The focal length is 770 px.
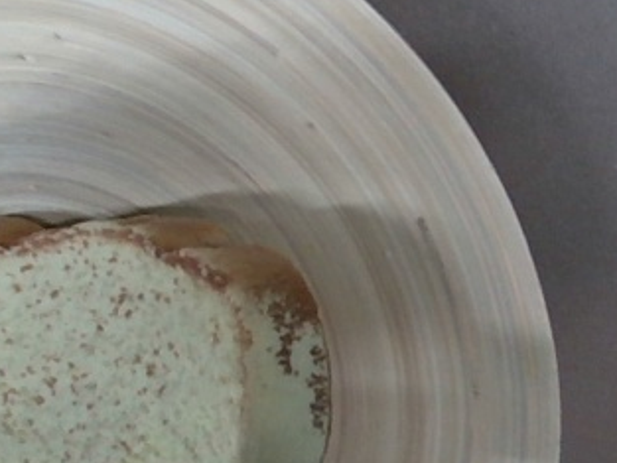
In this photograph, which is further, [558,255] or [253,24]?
[558,255]

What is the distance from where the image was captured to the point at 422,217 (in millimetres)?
191

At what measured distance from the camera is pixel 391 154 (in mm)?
187

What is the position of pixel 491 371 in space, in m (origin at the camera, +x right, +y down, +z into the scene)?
(0.048, 0.036, 0.197)

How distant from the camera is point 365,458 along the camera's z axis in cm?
22.0

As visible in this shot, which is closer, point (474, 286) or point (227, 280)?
point (227, 280)

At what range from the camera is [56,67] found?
20.4 cm

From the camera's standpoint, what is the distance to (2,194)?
8.81 inches

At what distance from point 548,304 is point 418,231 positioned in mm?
56

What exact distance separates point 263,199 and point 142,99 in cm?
4.1

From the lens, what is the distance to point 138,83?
202 millimetres

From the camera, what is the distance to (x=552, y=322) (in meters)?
0.224

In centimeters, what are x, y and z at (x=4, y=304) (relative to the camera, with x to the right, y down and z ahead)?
(-7.7, 1.8, 19.4)

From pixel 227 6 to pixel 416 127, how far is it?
0.054m

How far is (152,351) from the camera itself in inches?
7.02

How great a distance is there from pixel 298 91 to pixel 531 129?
6.8 cm

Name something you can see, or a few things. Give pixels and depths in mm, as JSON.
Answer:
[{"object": "plate", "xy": [343, 91], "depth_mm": 184}, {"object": "toast", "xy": [99, 400], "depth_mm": 190}]
